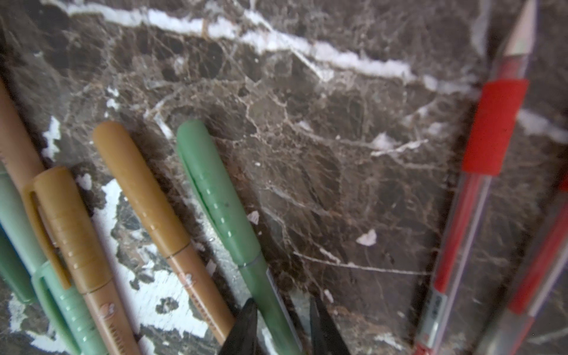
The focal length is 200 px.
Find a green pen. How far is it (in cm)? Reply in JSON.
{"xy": [206, 172], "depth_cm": 7.9}
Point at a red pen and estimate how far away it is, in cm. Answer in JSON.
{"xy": [503, 91], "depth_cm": 6.4}
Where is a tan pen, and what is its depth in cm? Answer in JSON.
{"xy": [117, 148], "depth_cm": 8.2}
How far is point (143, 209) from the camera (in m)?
0.085
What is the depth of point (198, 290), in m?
0.092
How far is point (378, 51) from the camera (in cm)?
7.4
